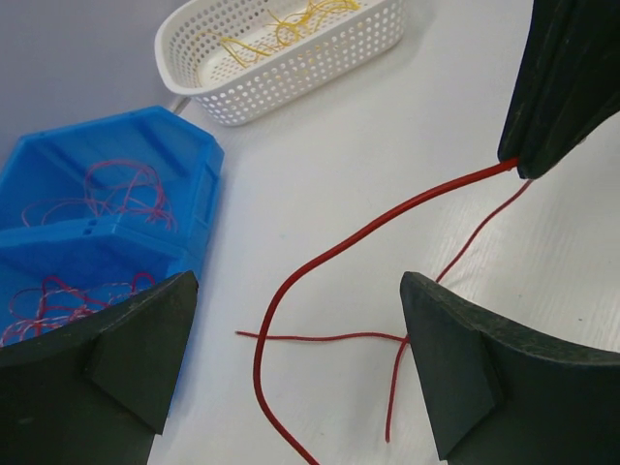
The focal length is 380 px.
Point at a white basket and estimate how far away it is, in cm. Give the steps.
Position in the image: (310, 68)
Edge pixels: (156, 62), (364, 62)
Apparent size = 364 - 156 = 208 px
Real size ≈ 28.1 cm
Distance from the camera = focal length * real size / apparent size = 380 * 28.1 / 208 = 51.3 cm
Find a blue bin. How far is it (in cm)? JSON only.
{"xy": [189, 236], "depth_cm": 38.7}
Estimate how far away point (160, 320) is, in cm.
11.6
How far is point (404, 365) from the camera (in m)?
0.318
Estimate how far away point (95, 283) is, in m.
0.443
